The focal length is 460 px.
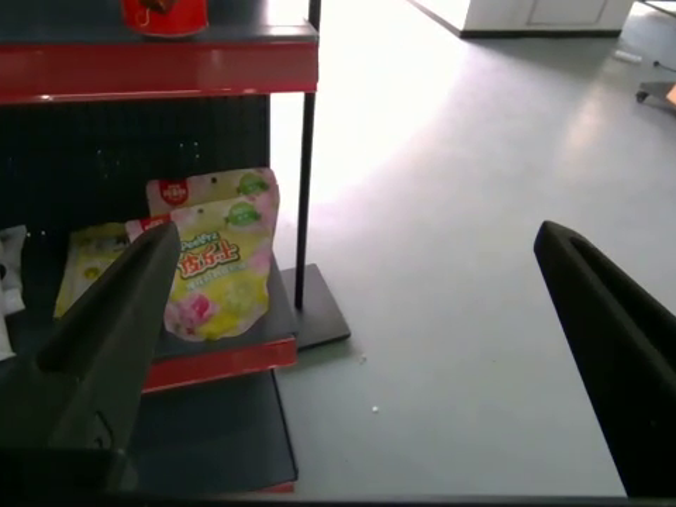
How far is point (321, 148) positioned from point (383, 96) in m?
0.663

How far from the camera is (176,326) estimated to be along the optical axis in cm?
63.8

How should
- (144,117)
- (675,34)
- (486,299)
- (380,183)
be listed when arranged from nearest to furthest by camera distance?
(144,117), (486,299), (380,183), (675,34)

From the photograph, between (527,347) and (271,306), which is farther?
(527,347)

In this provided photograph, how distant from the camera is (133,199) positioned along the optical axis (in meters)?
0.785

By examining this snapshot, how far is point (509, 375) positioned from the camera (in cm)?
135.8

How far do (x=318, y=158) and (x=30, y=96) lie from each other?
168.0 cm

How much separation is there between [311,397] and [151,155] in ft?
2.474

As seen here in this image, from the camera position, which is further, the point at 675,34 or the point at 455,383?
the point at 675,34

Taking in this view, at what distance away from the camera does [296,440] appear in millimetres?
1128

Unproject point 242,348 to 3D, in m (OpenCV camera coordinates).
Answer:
(-0.135, 0.137, 0.663)

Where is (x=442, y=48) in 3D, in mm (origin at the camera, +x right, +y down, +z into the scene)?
(700, -1359, 3109)

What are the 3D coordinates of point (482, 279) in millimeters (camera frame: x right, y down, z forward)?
(501, 92, 1623)

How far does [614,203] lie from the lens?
2080mm

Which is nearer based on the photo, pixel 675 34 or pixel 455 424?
pixel 455 424

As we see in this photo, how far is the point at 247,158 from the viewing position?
80.0 cm

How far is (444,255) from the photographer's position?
5.501ft

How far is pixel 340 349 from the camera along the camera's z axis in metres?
1.331

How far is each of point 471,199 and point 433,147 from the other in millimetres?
369

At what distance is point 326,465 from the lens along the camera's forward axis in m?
1.099

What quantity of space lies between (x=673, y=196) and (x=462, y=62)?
1421 mm

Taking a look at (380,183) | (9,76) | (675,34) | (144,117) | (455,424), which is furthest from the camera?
(675,34)

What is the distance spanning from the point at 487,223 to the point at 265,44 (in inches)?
63.24
